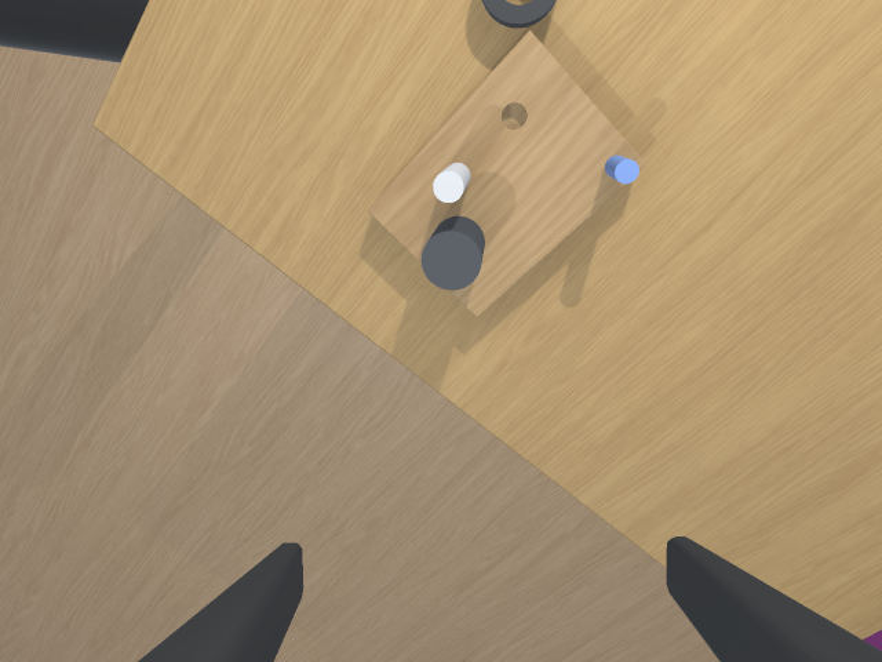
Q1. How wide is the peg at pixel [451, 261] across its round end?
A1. approximately 1.5 inches

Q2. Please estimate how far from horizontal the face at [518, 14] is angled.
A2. approximately 0°

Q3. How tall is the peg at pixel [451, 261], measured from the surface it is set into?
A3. approximately 2.1 inches

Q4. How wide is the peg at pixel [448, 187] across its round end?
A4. approximately 0.7 inches

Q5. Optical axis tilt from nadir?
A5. approximately 23°

